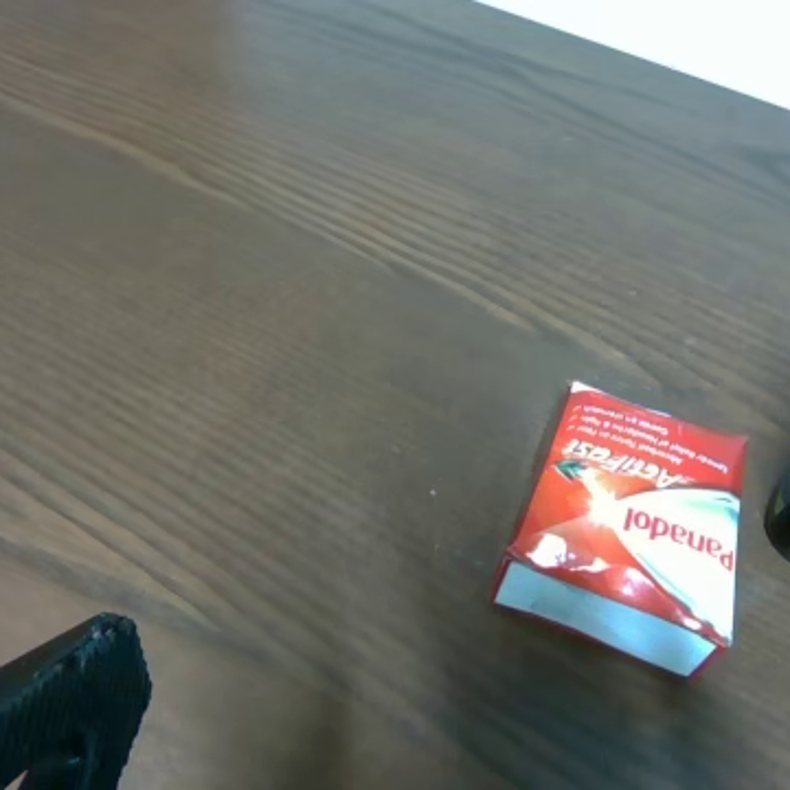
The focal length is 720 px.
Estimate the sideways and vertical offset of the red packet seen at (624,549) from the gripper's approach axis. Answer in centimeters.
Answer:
right 5.0 / down 6.8
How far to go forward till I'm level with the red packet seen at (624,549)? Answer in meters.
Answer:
0.107
